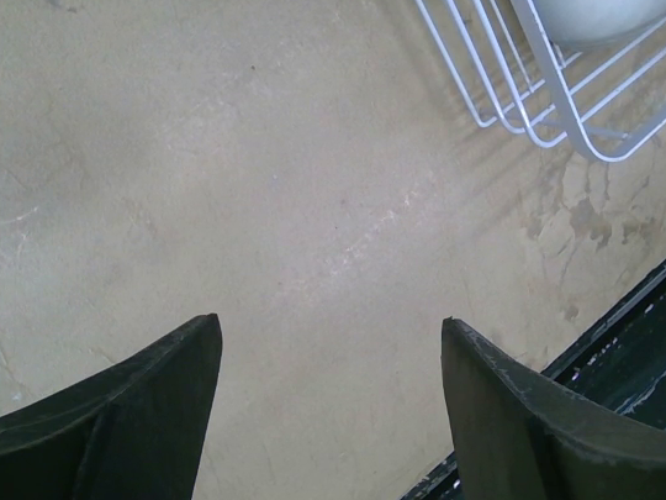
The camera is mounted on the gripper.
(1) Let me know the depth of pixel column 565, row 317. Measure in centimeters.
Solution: 40.4 cm
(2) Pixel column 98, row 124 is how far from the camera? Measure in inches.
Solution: 10.5 in
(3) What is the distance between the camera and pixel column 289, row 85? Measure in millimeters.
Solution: 297 mm
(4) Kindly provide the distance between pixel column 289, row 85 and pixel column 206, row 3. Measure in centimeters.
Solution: 5.9 cm
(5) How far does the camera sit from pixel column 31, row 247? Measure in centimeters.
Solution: 26.7 cm
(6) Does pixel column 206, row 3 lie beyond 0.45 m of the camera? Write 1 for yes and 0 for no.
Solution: 0
